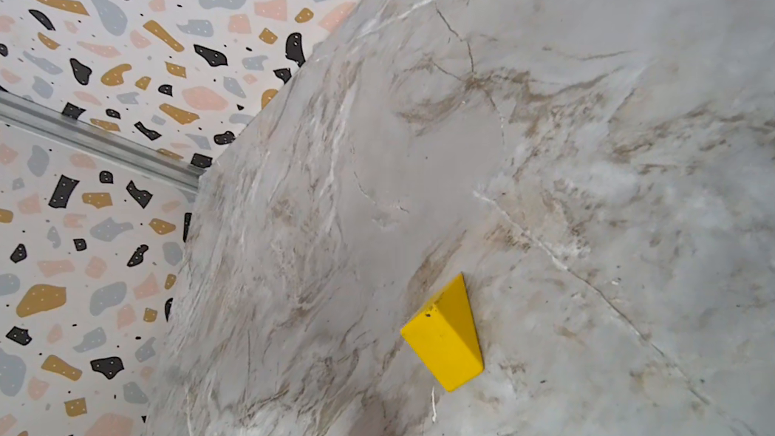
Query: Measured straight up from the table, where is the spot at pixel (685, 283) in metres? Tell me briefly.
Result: It's 0.000 metres up.
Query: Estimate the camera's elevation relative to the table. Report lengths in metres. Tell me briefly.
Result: It's 0.191 metres up.
